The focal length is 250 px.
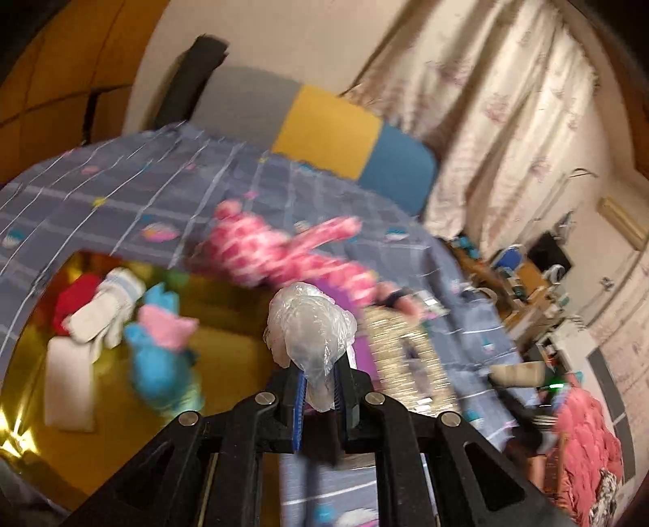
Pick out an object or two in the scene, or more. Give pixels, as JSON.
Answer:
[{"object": "plastic bag", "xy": [310, 320]}]

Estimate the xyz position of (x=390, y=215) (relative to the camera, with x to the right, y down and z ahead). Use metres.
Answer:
(0.252, -0.237, 0.830)

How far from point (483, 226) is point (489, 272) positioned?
0.956 feet

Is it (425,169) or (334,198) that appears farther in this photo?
(425,169)

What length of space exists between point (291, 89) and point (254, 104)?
0.15 meters

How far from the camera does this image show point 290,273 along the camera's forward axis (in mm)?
300

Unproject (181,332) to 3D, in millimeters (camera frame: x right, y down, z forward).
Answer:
(-143, 52, 230)

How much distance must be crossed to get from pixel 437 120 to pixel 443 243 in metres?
0.64

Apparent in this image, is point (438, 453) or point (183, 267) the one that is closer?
point (438, 453)

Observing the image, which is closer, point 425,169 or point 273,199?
point 273,199

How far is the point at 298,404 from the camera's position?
75 mm

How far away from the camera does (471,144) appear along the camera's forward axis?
947 mm

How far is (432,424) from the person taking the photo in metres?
0.06

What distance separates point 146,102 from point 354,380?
148.6cm

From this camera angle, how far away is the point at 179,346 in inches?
8.42

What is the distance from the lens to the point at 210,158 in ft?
2.02

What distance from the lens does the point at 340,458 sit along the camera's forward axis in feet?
0.67

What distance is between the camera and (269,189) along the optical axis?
0.63m
